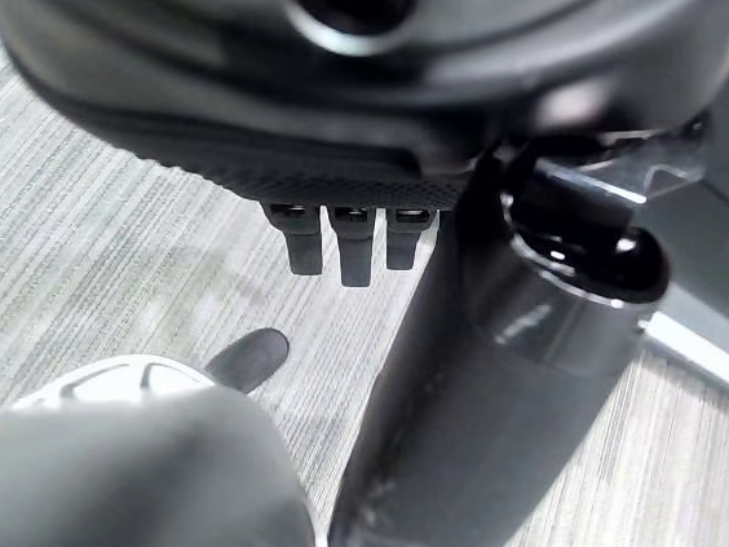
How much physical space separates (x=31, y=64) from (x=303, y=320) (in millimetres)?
559

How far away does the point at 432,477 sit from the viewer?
78 mm

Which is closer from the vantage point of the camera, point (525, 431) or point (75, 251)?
point (525, 431)

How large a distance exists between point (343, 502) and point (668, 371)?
36.11 inches

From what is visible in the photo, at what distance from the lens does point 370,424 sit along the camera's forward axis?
9.4 cm

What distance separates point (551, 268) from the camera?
2.29 inches

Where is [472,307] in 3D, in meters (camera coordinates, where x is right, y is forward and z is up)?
(0.018, 0.065, -0.006)

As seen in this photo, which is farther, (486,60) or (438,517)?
(438,517)

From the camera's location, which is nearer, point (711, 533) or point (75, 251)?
point (75, 251)

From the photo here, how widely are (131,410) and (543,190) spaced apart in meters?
0.19

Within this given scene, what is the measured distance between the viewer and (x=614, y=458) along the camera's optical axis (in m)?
0.69

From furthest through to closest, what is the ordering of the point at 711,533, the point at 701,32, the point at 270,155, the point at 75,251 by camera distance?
1. the point at 711,533
2. the point at 75,251
3. the point at 270,155
4. the point at 701,32

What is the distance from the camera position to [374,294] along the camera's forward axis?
25.04 inches

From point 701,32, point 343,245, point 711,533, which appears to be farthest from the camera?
point 711,533

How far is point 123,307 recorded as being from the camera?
0.56 metres

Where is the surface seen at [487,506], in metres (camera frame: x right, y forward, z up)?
(0.024, 0.075, -0.046)

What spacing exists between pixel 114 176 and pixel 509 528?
66.2 centimetres

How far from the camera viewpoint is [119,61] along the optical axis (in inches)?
2.03

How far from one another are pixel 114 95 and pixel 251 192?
0.090ft

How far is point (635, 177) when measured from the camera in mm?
58

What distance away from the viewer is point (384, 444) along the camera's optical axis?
0.09 m

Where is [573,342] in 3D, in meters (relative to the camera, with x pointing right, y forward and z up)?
(0.033, 0.059, -0.011)

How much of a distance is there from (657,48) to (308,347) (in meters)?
0.58
